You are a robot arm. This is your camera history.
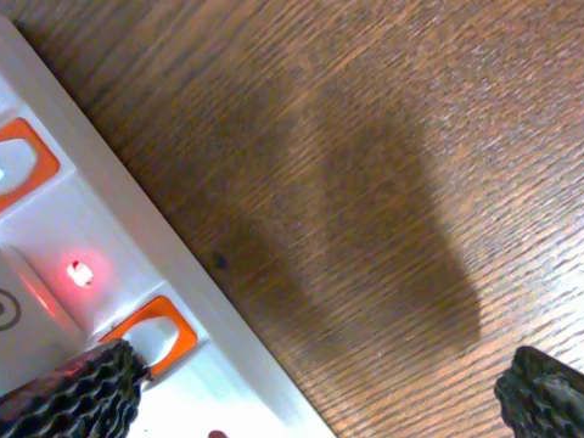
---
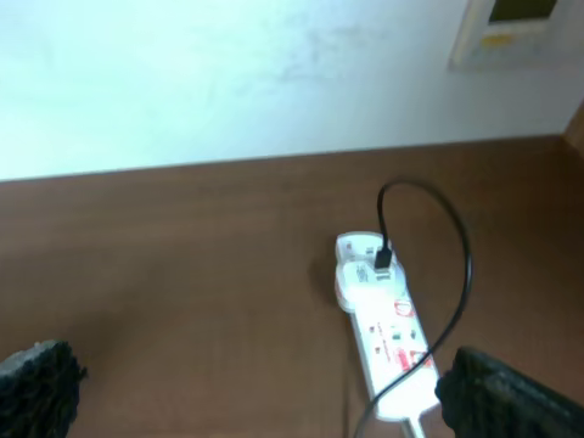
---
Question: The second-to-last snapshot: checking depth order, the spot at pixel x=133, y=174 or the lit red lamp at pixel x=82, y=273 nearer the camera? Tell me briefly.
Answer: I'd say the lit red lamp at pixel x=82, y=273.

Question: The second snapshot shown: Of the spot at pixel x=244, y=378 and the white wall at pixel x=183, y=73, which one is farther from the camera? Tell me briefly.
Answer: The white wall at pixel x=183, y=73 is farther.

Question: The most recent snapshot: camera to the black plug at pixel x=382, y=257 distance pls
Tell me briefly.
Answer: I'd say 405 millimeters.

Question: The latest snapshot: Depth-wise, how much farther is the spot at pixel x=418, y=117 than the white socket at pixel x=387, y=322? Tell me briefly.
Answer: Just about 199 millimeters.

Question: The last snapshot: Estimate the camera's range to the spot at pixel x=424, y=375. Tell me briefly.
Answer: Looks like 383 millimeters.

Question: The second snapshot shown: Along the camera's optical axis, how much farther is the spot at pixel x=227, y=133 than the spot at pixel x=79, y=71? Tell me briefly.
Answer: That's about 105 millimeters.

